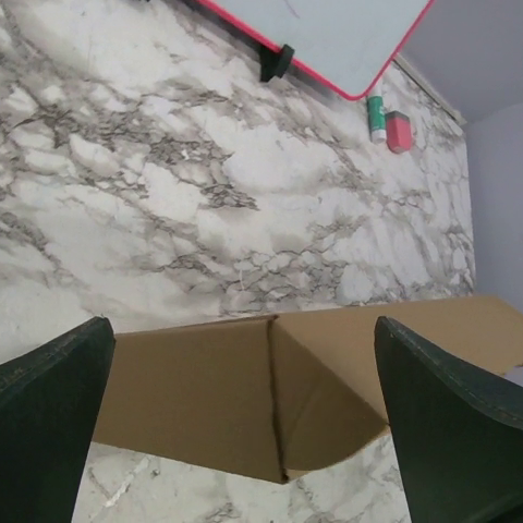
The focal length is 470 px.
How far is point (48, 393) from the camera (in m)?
0.104
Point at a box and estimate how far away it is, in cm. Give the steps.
Location: (242, 397)
Opposite edges: (319, 310), (337, 462)
Span in the image = sqrt((337 - 319)^2 + (462 - 310)^2) = 153 px
Actual span: about 6.0 cm
Distance = focal length * actual span / span in the image = 470 * 6.0 / 153 = 18.4 cm
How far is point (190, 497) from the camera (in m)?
0.354
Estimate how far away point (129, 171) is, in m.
0.355
